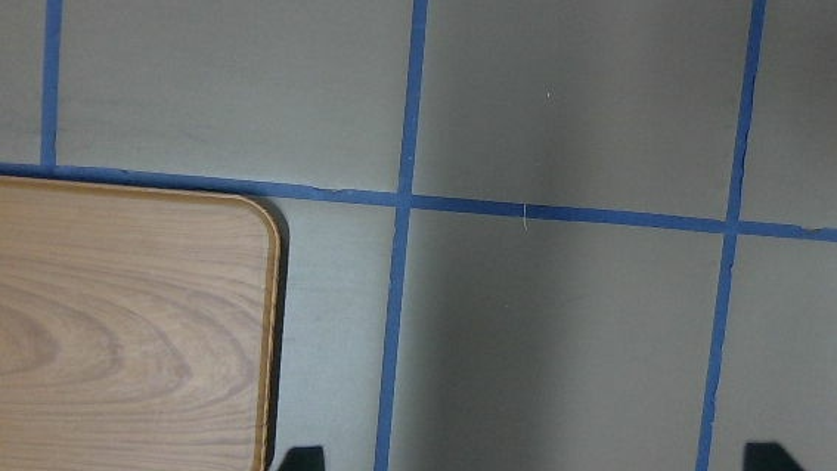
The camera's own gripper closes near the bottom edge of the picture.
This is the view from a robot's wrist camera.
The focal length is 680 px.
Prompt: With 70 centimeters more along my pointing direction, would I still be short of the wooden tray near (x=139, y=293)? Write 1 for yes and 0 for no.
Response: 0

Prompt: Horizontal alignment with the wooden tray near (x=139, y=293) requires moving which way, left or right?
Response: Left, I think.

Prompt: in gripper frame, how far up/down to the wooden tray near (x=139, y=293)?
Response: The gripper should go 3.0 centimeters down.

